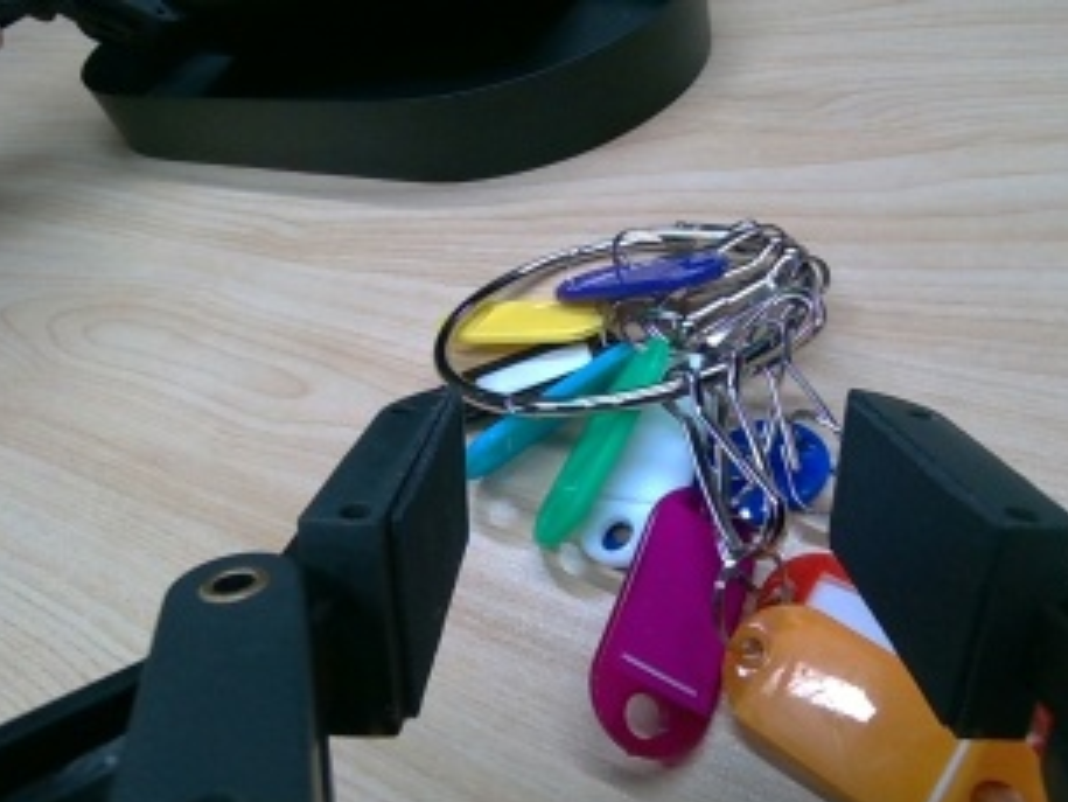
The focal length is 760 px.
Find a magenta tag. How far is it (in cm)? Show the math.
Pixel: (656, 663)
Edges: (631, 754), (710, 518)
Size in pixels = √((710 − 631)² + (754 − 518)²) = 249 px
Real size ≈ 4.0 cm
Depth = focal length × real size / size in pixels = 760 × 4.0 / 249 = 12.2 cm
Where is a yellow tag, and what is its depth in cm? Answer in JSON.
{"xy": [512, 323], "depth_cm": 19.0}
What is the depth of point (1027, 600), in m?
0.07
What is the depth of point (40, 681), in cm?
15.8
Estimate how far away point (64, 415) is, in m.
0.22
